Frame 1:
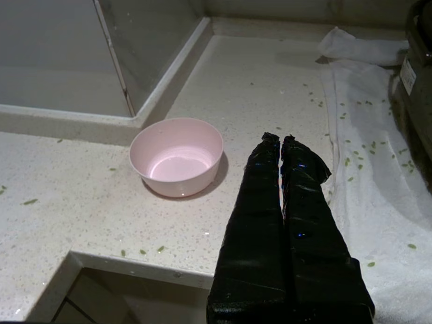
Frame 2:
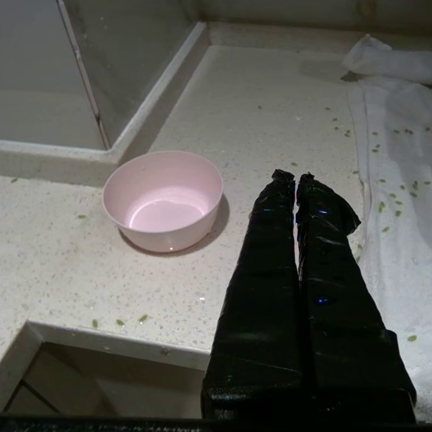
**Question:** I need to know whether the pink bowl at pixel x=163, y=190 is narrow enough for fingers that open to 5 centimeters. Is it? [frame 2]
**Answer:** no

